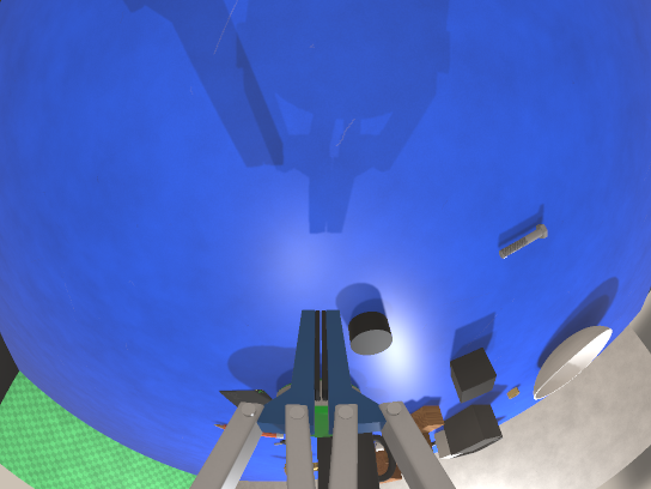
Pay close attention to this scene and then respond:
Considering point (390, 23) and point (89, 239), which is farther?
point (89, 239)

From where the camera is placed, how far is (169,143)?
105mm

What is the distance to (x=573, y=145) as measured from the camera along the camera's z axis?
10.6 centimetres

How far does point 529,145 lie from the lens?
109mm

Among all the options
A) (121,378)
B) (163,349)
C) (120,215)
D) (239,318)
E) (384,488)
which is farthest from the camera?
(384,488)

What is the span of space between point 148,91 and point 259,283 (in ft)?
0.41

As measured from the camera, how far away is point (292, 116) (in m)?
0.10

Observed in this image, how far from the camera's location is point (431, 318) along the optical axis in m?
0.17

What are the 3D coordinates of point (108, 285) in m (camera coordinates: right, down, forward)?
(-0.173, 0.034, 0.153)

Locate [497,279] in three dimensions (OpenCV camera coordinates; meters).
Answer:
(0.126, 0.026, 0.159)

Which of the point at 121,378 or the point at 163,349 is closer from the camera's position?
the point at 163,349

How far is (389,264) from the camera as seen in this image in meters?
0.15

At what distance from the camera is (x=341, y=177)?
12.0cm

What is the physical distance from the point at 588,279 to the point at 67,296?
54.1 centimetres

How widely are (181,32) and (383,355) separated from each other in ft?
0.82

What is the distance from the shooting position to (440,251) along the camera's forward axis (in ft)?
0.47

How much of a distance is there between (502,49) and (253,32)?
0.400ft
